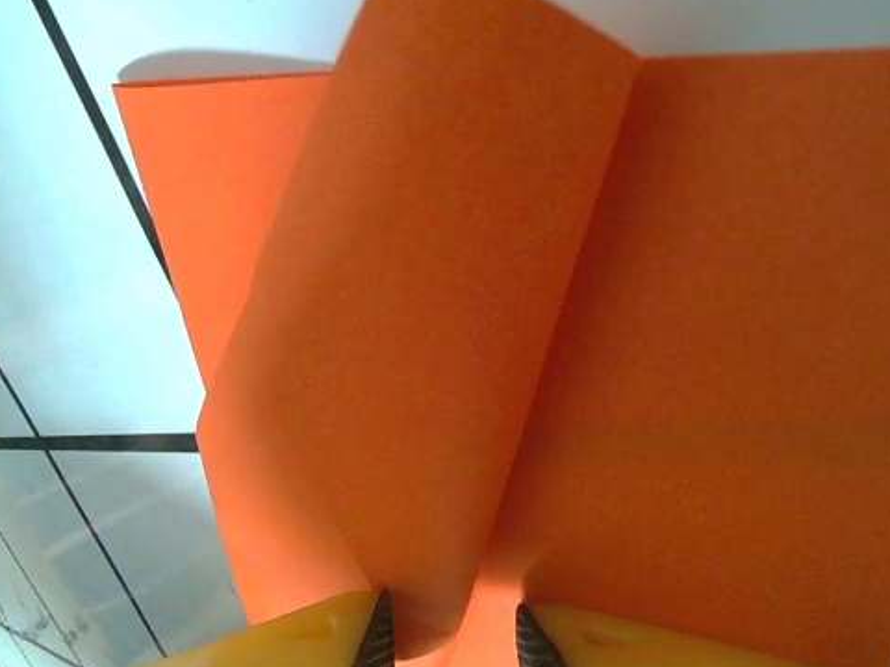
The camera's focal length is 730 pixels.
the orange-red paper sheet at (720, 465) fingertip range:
44 mm.
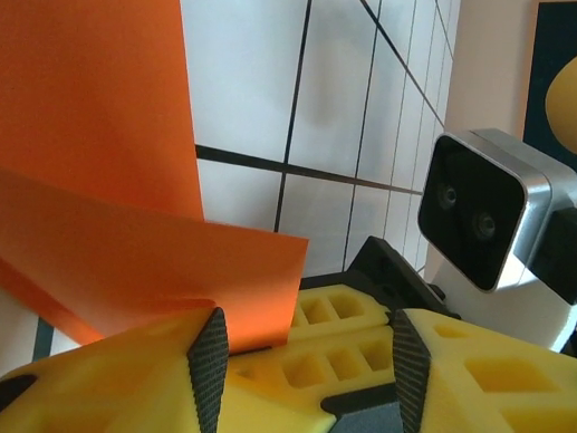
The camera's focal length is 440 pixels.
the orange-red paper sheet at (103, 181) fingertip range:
56 mm.
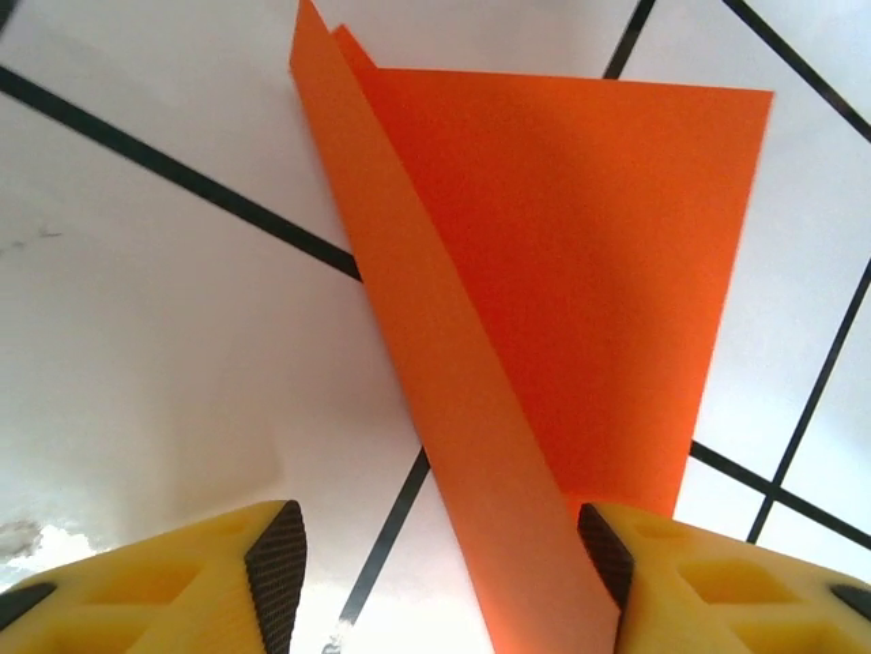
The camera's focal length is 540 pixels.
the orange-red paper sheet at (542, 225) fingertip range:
64 mm.
